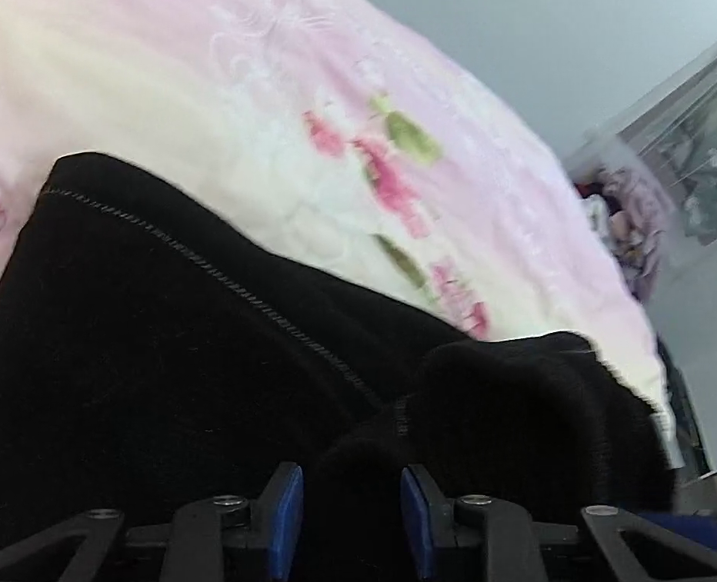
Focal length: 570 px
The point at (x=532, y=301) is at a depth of 47.4 cm.
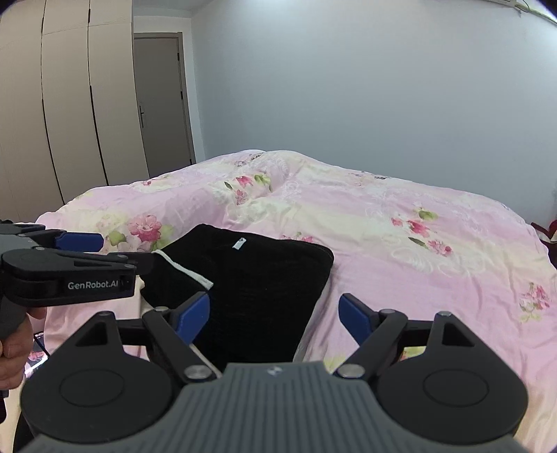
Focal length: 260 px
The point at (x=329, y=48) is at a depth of 178.2 cm.
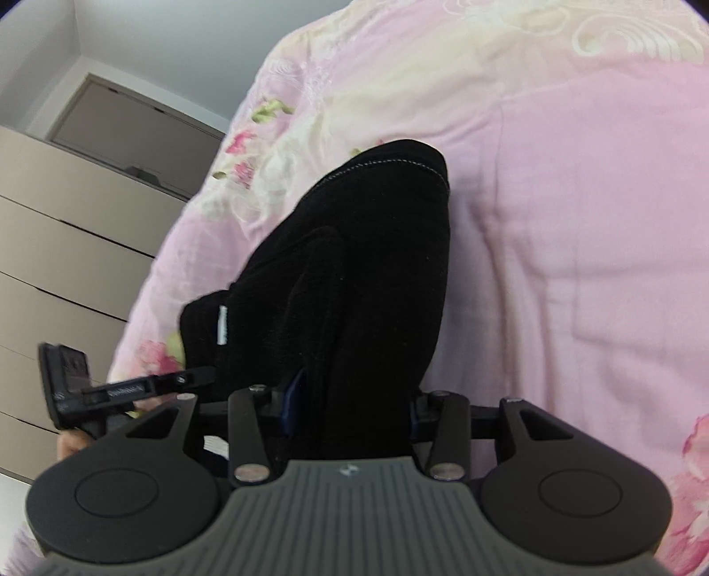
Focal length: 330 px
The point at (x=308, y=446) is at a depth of 12.1 cm.
